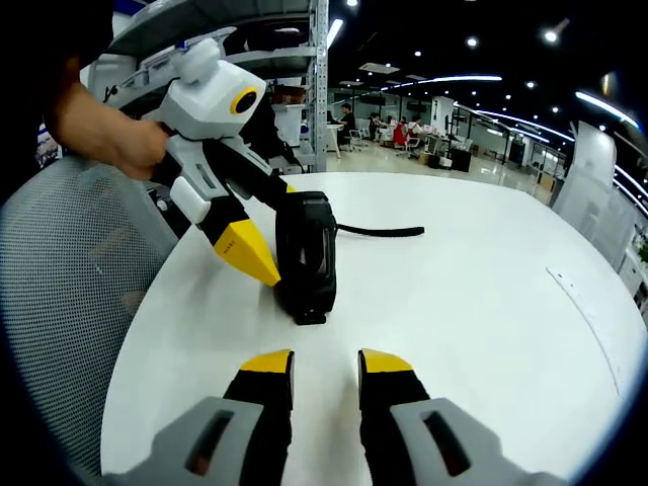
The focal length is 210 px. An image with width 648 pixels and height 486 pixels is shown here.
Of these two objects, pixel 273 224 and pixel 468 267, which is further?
pixel 273 224

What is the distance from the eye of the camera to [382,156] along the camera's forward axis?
419.4cm

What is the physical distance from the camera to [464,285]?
0.20 meters

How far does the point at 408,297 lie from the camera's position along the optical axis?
191mm

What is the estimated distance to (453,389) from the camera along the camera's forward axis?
0.11m

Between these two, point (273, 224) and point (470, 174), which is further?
point (470, 174)

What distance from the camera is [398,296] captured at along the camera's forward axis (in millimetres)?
193

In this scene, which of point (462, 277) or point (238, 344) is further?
point (462, 277)

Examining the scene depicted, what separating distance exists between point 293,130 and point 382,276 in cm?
115.3

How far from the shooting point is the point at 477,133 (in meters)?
4.25

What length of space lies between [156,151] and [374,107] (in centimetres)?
663.7

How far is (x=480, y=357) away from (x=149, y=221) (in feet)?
1.36

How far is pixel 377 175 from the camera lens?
1.695ft

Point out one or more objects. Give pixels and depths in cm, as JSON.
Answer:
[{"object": "black tape measure", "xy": [307, 253], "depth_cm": 15.2}]

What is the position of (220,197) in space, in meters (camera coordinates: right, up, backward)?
(-0.071, 0.034, -0.125)

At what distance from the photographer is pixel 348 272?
22.0 centimetres

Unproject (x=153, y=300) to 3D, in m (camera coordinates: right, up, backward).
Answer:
(-0.193, -0.055, -0.172)

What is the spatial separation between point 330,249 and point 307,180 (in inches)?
14.24
